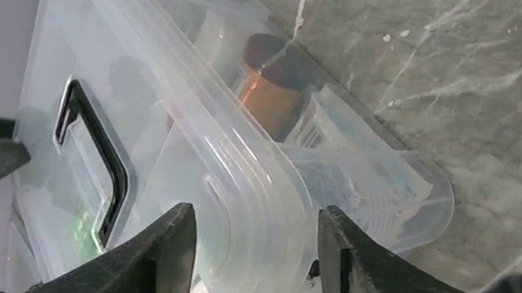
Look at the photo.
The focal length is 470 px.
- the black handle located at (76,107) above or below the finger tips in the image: Above
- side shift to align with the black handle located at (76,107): Left by 9.2 cm
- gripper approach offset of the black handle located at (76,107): 7.7 cm
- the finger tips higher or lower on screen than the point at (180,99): Lower
